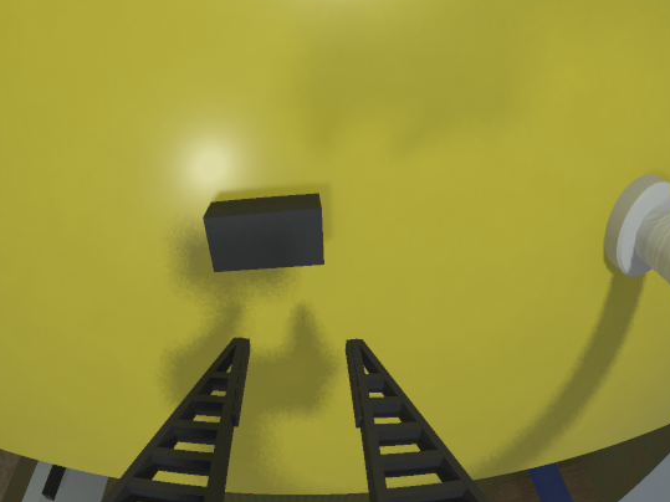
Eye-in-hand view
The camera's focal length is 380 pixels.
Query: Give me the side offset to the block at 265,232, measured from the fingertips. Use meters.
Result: 0.02 m to the left
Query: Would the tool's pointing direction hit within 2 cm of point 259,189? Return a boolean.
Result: false
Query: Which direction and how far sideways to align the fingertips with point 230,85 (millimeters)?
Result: 38 mm to the left
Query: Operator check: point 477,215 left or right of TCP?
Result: right
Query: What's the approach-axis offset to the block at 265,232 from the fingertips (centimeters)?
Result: 10 cm
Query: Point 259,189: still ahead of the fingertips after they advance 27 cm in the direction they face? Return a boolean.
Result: false
